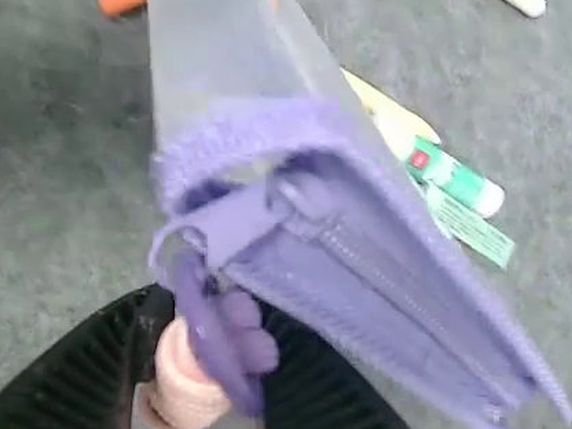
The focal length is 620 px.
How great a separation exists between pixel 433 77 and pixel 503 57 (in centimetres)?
4.9

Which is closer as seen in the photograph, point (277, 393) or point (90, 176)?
point (277, 393)

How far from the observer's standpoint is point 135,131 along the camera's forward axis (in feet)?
0.91

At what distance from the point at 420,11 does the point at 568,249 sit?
158mm

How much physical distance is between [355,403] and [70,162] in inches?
8.03

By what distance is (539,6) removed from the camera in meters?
0.36

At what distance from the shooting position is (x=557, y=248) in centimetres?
36.3

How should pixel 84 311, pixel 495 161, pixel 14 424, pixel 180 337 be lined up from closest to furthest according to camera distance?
1. pixel 14 424
2. pixel 180 337
3. pixel 84 311
4. pixel 495 161

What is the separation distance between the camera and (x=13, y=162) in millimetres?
257

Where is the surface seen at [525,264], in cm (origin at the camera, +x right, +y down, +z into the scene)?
(13.2, 2.8, 35.4)

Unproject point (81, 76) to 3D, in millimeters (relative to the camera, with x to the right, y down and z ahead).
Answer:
(-91, -61, 269)

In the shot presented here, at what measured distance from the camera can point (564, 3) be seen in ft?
1.23

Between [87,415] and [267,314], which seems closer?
[87,415]

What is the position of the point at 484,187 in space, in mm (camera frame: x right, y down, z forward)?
(101, -14, 325)

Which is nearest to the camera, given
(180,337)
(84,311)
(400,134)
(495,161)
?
(180,337)

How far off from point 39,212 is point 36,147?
28 millimetres

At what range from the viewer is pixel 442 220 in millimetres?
321

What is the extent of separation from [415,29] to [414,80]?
2.8 cm

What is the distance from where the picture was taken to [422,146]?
0.31 m

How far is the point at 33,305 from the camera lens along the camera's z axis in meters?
0.26

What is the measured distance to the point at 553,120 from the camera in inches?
14.45
